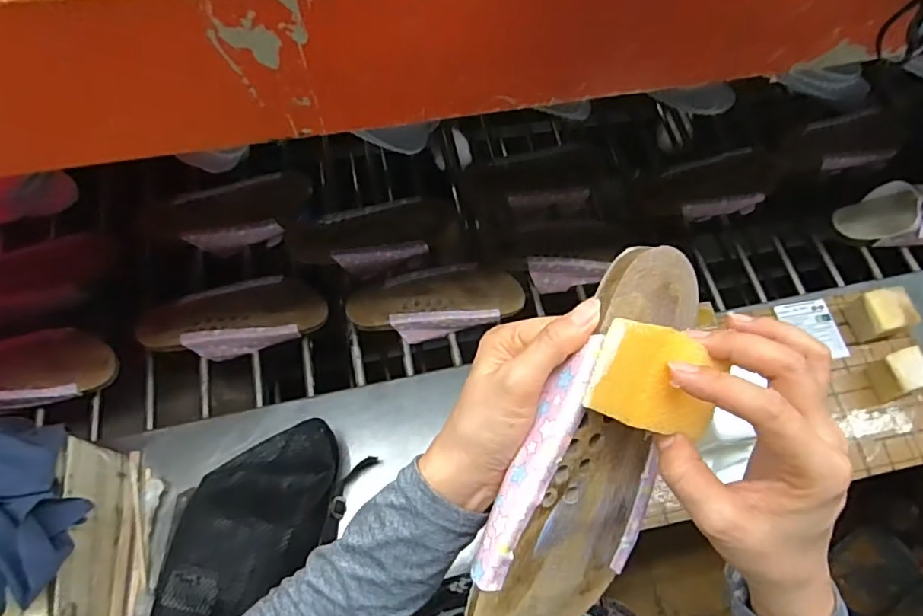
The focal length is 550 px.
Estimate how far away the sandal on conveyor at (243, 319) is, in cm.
71.4
